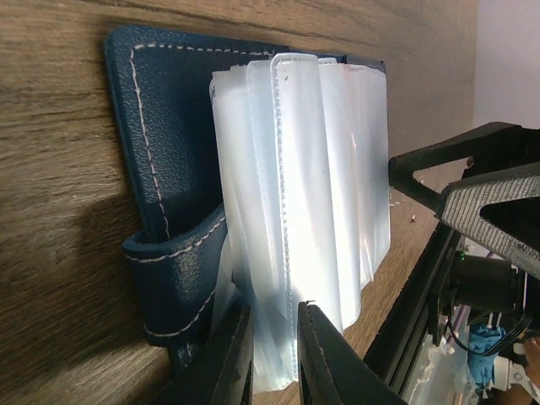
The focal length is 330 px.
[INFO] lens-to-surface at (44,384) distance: 6.0 centimetres
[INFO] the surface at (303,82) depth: 8.3 centimetres
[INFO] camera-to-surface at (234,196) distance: 8.0 centimetres
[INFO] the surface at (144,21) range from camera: 7.1 centimetres
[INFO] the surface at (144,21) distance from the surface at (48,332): 6.6 centimetres
